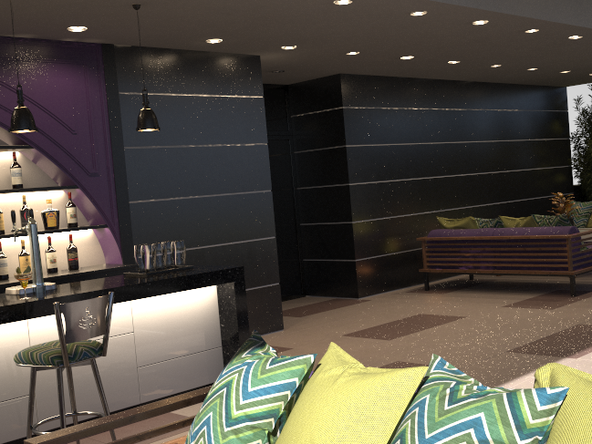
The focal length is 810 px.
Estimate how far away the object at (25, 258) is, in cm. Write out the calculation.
Endpoints: (22, 239), (26, 274)
Actual size ≈ 27.7 cm
Size in the image = √((26 − 22)² + (274 − 239)²) = 35 px
Depth = focal length × actual size ÷ size in the image = 810 × 27.7 ÷ 35 = 641.1 cm
